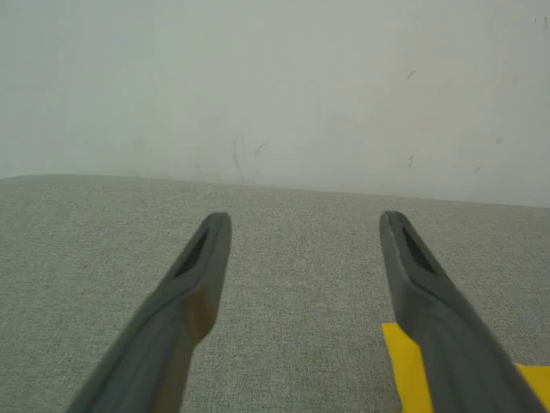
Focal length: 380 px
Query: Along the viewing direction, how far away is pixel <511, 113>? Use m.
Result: around 0.503 meters
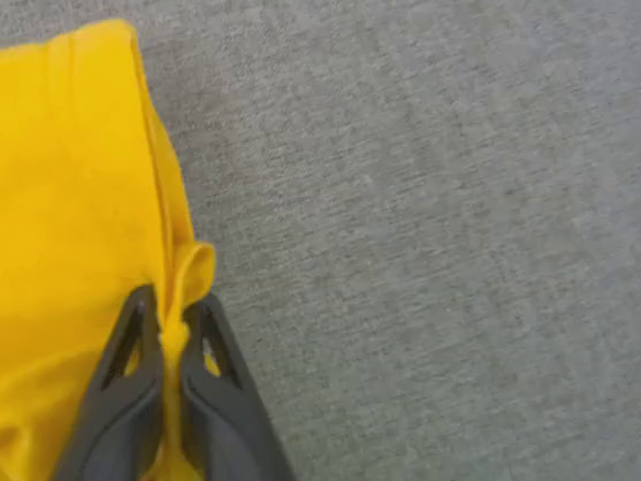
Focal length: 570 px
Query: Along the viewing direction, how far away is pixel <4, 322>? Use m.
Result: around 0.103 meters
